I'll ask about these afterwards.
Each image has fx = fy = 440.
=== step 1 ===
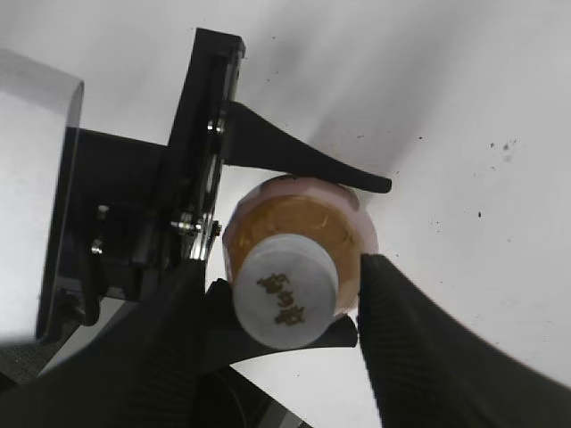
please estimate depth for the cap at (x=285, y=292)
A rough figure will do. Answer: The camera is 4 inches from the cap at (x=285, y=292).
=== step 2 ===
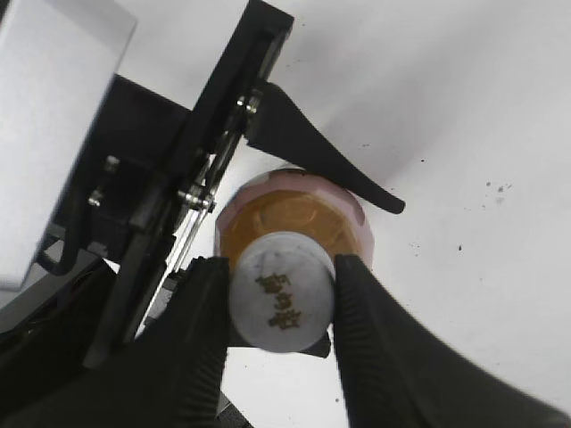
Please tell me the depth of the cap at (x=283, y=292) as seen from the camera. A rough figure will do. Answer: Depth: 4 inches.
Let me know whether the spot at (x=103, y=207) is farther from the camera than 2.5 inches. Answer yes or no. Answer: Yes.
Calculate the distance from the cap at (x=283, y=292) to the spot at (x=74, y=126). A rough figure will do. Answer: roughly 2 inches
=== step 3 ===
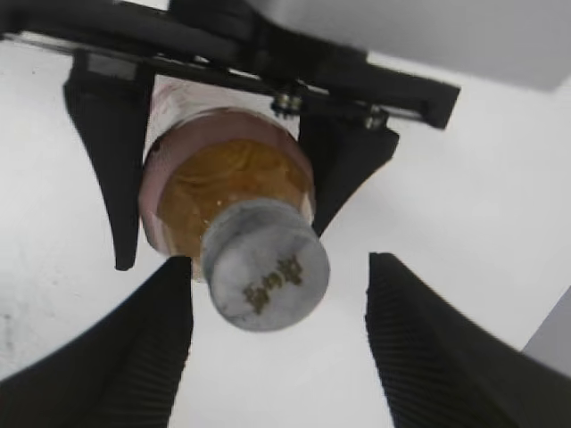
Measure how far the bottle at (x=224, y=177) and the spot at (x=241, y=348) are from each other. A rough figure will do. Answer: Close to 11 inches.
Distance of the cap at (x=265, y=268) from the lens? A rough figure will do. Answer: About 4 inches.
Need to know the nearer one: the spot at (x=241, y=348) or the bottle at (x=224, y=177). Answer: I'd say the bottle at (x=224, y=177).
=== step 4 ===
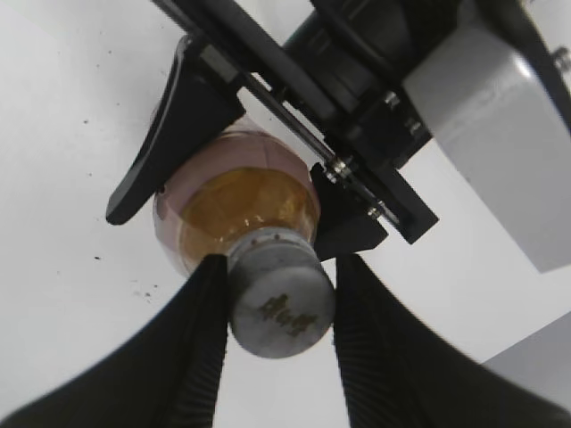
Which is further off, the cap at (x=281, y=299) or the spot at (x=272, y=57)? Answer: The spot at (x=272, y=57) is the farther one.
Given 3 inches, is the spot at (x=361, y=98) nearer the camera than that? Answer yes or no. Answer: No.
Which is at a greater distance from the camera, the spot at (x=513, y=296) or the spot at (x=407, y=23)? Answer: My answer is the spot at (x=513, y=296).
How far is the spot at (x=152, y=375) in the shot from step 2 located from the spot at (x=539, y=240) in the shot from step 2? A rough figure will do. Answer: Roughly 13 inches in a straight line.
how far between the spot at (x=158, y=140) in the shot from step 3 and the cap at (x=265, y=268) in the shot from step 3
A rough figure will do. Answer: About 3 inches apart.
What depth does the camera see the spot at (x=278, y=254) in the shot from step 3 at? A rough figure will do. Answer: 4 inches from the camera.
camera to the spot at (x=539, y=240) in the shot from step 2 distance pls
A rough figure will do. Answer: Approximately 12 inches.
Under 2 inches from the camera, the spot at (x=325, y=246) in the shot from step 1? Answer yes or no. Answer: No.
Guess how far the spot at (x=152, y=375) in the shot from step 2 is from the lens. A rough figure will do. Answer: The spot at (x=152, y=375) in the shot from step 2 sits about 3 inches away.
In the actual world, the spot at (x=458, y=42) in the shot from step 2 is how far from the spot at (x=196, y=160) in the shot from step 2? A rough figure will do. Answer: It comes to 9 inches.
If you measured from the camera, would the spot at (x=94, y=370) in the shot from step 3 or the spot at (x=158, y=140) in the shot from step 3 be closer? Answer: The spot at (x=94, y=370) in the shot from step 3 is closer.
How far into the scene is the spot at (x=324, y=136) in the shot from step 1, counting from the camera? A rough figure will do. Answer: 13 inches.
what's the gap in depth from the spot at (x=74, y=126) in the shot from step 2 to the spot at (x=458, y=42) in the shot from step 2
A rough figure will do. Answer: The spot at (x=458, y=42) in the shot from step 2 is 9 inches farther back.
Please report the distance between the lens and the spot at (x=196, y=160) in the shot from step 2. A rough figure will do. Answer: Estimated at 6 inches.
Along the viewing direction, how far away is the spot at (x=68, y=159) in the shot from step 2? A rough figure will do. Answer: Approximately 3 inches.
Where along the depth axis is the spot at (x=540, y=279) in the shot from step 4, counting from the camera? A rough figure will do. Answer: That's 19 inches.
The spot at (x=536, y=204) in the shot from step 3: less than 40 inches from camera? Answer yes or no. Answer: Yes.
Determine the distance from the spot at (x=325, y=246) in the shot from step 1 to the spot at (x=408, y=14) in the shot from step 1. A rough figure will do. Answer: Best guess: 9 inches.
